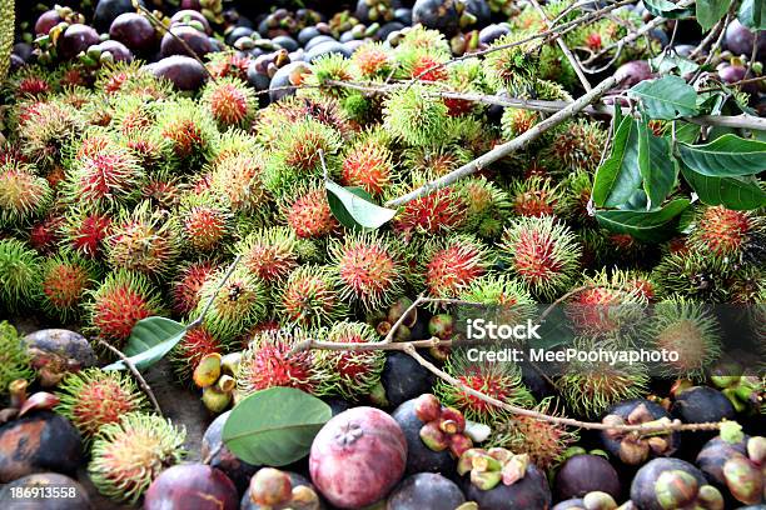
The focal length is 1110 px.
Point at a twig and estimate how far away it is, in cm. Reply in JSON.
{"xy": [508, 144], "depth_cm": 80.8}
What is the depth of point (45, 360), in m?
0.715
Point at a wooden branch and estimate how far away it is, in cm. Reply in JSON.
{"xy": [134, 374], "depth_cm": 75.2}
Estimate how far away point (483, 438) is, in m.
0.687
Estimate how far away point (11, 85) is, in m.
0.982
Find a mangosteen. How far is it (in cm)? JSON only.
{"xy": [225, 455], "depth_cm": 67.6}
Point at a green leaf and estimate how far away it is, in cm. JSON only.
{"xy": [274, 426], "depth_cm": 67.4}
